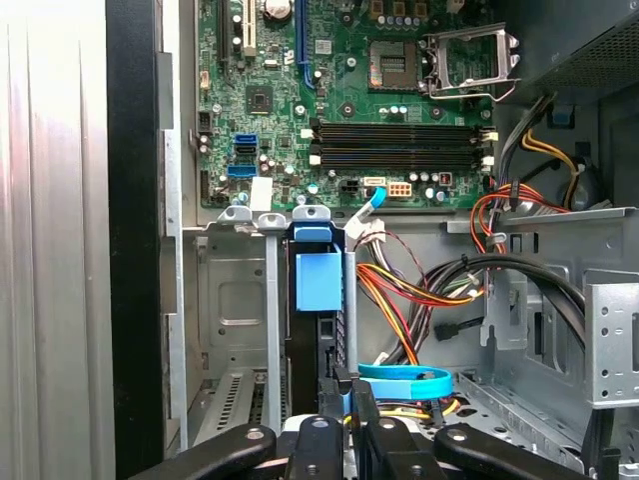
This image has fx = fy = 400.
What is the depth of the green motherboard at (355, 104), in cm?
32.9
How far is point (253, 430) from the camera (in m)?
0.107
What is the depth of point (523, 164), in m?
0.343
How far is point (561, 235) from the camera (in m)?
0.254
